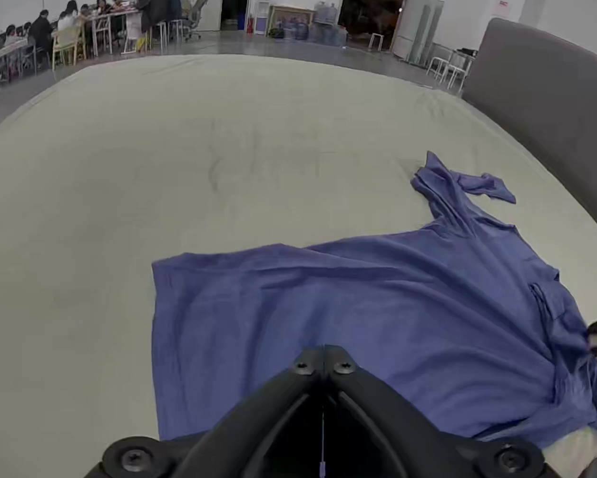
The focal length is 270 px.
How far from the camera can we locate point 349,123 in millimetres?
588

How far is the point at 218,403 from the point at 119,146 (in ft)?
1.52

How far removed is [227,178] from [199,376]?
10.82 inches

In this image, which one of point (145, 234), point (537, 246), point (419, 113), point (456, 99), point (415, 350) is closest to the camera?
point (415, 350)

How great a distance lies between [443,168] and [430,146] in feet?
0.66

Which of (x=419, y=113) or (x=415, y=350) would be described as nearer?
(x=415, y=350)

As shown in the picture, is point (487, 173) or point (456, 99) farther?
point (456, 99)

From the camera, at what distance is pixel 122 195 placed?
1.093 ft

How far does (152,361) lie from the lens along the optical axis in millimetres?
203

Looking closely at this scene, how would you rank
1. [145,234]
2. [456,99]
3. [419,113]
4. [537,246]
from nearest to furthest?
[145,234]
[537,246]
[419,113]
[456,99]

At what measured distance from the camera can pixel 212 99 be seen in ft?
1.95

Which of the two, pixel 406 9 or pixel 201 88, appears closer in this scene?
pixel 201 88

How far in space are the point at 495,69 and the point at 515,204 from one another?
92.5 cm

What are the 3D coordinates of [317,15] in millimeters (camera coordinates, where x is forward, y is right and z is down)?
(4689, 316, -4970)

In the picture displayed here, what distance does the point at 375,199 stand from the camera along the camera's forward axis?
397 millimetres

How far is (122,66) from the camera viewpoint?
2.717ft

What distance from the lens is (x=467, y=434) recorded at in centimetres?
17.4

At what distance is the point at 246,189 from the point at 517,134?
3.772 feet

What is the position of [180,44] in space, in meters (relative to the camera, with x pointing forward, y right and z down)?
(3.718, -2.184, -3.407)

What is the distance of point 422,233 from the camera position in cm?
34.1

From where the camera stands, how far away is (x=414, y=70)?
466.4 centimetres

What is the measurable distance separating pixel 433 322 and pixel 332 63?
4399 mm

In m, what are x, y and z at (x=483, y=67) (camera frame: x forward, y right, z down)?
(0.947, 0.899, -0.847)
